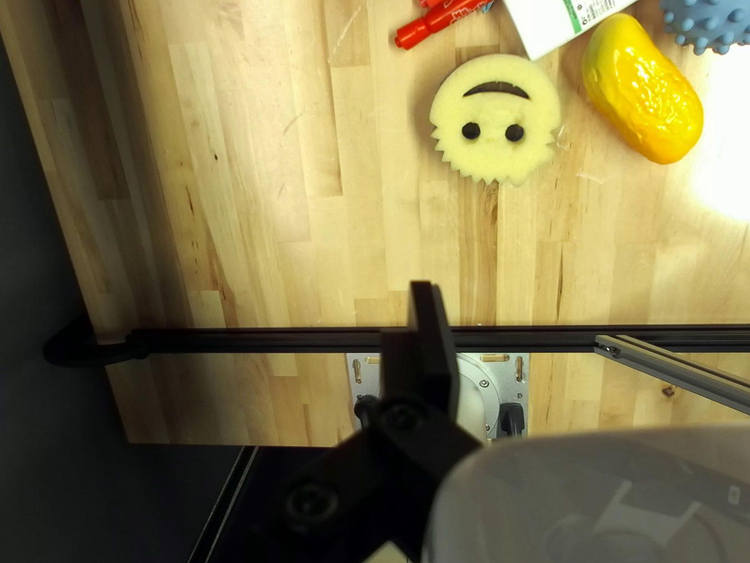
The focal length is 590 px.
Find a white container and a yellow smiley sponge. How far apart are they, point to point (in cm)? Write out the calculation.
White container: pixel (558, 30), depth ≈ 44.1 cm
Yellow smiley sponge: pixel (495, 107), depth ≈ 46.6 cm
Gap across the image ≈ 6.5 cm
Depth gap = 46.6 - 44.1 = 2.5 cm
Total distance = sqrt(gap across the image^2 + depth gap^2) = sqrt(6.5^2 + 2.5^2) = 7.0 cm
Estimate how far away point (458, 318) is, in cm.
59.0
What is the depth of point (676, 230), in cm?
52.3
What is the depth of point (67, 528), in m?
0.65
